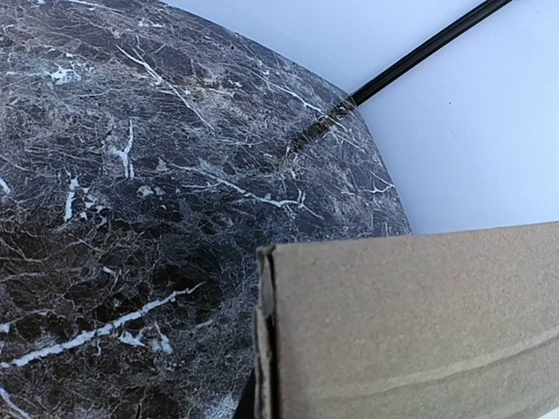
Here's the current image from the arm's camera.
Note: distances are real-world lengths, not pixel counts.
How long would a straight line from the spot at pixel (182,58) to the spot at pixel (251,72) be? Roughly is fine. about 143 mm
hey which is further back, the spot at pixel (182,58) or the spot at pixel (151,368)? the spot at pixel (182,58)
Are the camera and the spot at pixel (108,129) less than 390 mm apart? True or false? true
